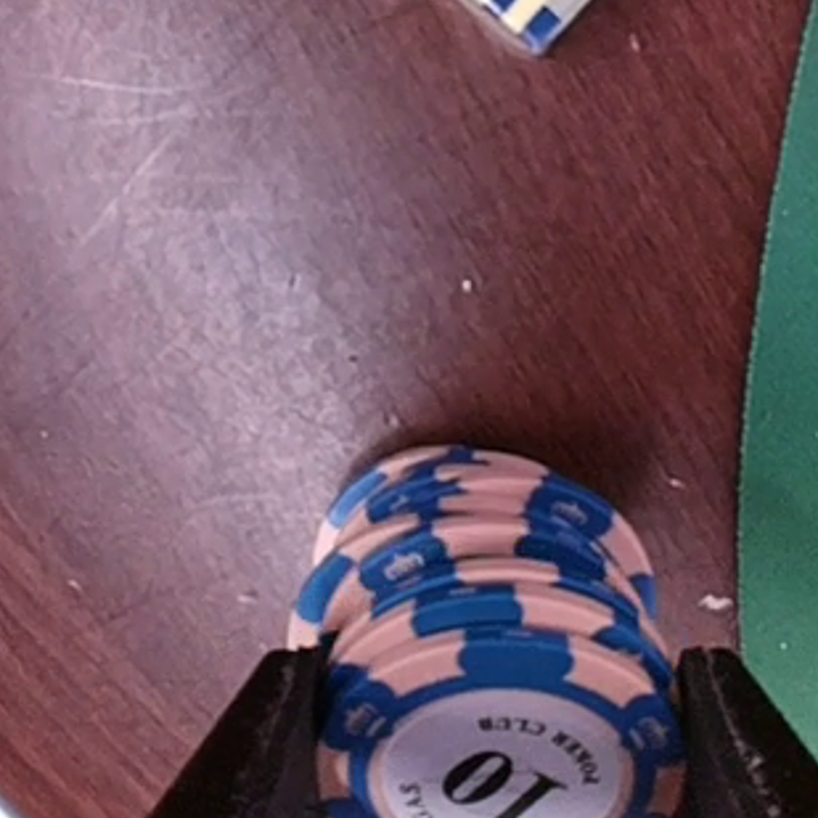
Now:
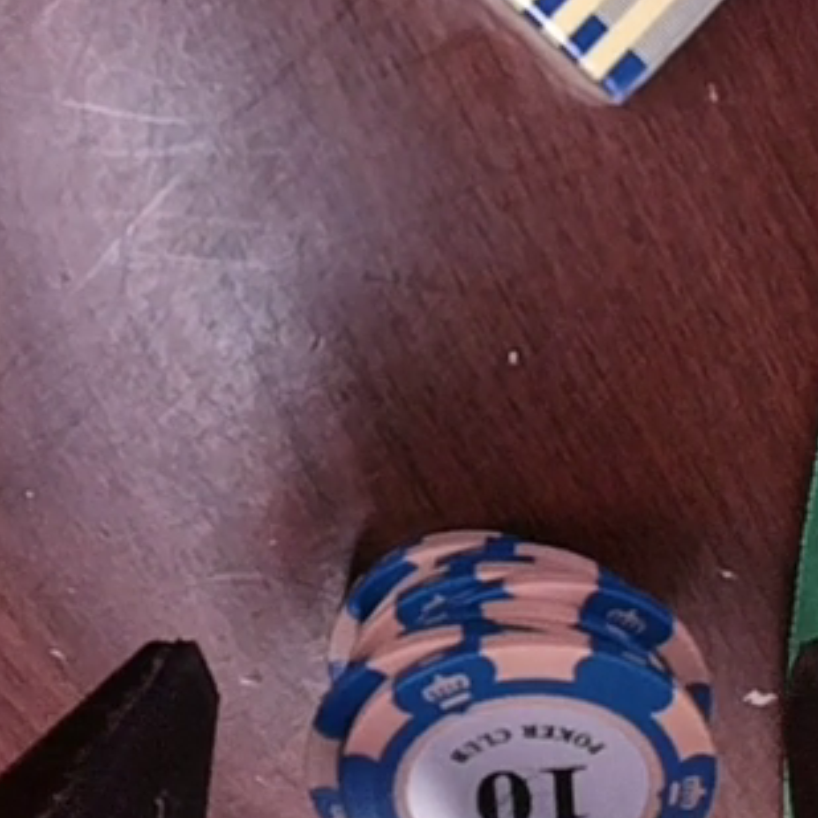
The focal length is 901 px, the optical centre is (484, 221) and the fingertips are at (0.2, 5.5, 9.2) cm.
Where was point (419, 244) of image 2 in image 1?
[379, 188]
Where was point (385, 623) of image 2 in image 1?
[358, 522]
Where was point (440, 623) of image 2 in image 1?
[402, 514]
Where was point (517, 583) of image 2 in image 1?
[472, 483]
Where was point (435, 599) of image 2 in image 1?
[400, 499]
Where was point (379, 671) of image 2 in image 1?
[352, 556]
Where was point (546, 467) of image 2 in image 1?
[501, 383]
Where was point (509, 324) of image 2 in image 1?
[461, 255]
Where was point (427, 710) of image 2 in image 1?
[393, 588]
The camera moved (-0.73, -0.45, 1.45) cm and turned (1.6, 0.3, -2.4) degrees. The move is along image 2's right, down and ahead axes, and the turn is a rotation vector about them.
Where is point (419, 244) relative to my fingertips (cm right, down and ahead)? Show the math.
Same point in image 1: (379, 188)
Lens distortion: small
With the camera's turn undone = (379, 188) rotated by (-1.6, -0.3, 2.4) degrees = (375, 209)
Parallax in x = 375 − 419 = -44 px
Pixels from centre = 375 − 484 = -109 px
Depth = (focal length × move right − pixels from centre × move ahead) ÷ parallax = (901 × (-0.73) − (-109) × 1.45) ÷ (-44) = (-657.73 − (-158.05)) ÷ (-44) = -499.68 ÷ (-44) = 11.4 cm
Right of the camera = (x − centre x) × depth ÷ focal length = (419 − 484) × 11.4 ÷ 901 = -0.8 cm
Down from the camera = (y − centre y) × depth ÷ focal length = (244 − 221) × 11.4 ÷ 901 = 0.3 cm
From the fingertips = (right, down, depth) − fingertips = (-0.8, 0.3, 11.4) − (0.2, 5.5, 9.2) = (-1.0, -5.2, 2.2) cm
If I closed now, would that point be between the fingertips? no
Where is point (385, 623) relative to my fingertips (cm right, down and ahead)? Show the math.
Same point in image 1: (358, 522)
Lens distortion: too large to triangulate
Estimated depth ≈ 9.7 cm
Right of the camera ≈ -1.2 cm
Down from the camera ≈ 4.7 cm
From the fingertips = (right, down, depth) − fingertips = (-1.2, 4.7, 9.7) − (0.2, 5.5, 9.2) = (-1.4, -0.8, 0.5) cm
If I closed now, would that point be between the fingertips? maybe
